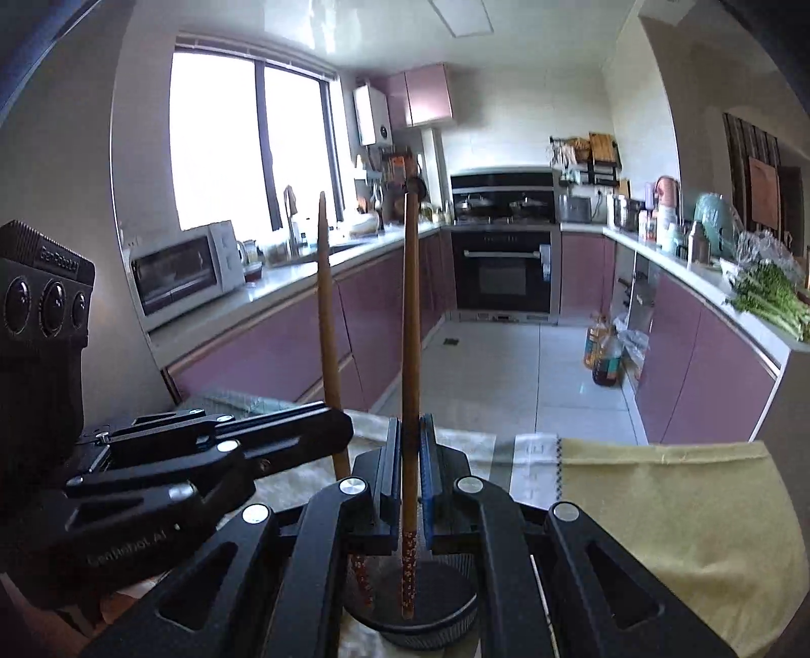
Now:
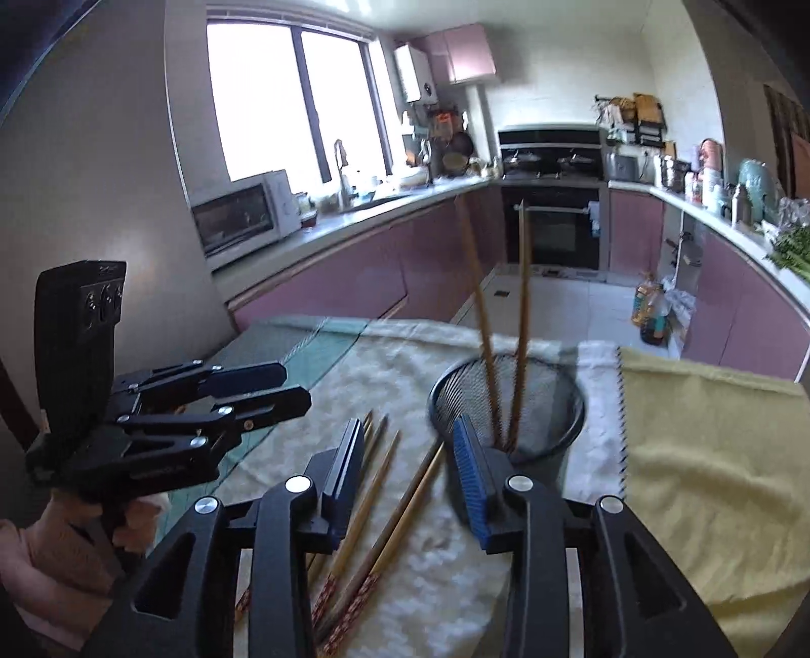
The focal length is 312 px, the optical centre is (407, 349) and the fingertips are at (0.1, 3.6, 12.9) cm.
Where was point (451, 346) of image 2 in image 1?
[378, 441]
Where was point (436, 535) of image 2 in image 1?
[361, 648]
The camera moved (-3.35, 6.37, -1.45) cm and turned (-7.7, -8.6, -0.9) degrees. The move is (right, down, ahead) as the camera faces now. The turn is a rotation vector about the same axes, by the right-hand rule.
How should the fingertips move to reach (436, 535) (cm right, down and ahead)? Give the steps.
In image 1: (361, 648)
Lens distortion: too large to triangulate
Depth ≈ 18.9 cm
Right of the camera ≈ 2.0 cm
Down from the camera ≈ 13.0 cm
From the fingertips = (right, down, depth) − fingertips = (2.0, 13.0, 18.9) − (0.1, 3.6, 12.9) = (1.9, 9.4, 6.0) cm
Between the fingers? no
